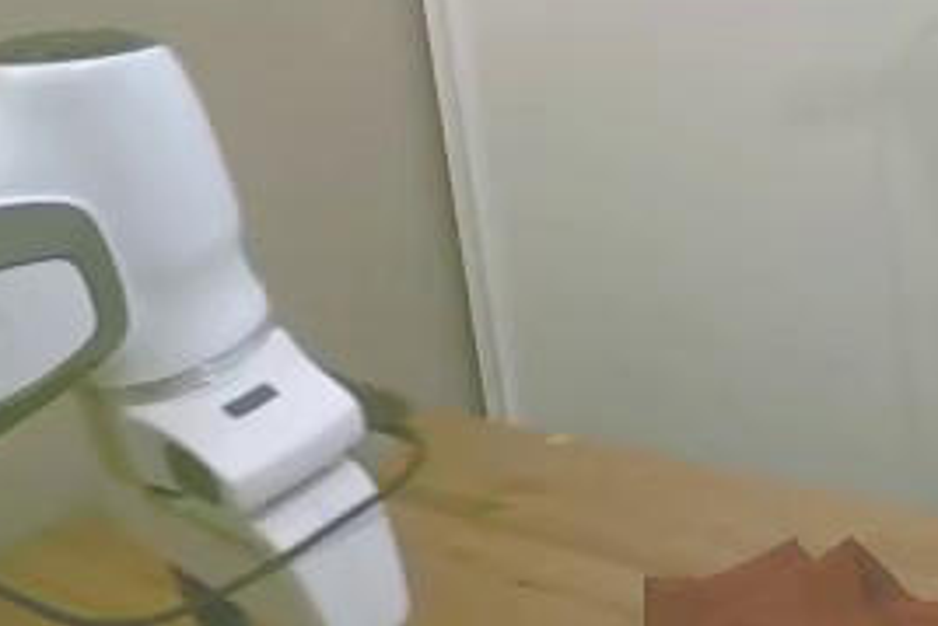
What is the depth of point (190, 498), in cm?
55.9
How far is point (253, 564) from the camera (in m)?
0.564
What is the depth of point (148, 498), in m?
0.625
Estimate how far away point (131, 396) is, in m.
0.527
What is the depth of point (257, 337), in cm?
54.6
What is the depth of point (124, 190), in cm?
49.4
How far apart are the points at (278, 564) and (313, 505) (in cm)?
4.3
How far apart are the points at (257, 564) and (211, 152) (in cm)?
17.2
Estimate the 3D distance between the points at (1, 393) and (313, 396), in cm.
11.7
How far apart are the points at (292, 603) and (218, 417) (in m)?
0.085
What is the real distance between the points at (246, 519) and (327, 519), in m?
0.032
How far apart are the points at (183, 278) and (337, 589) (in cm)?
13.0
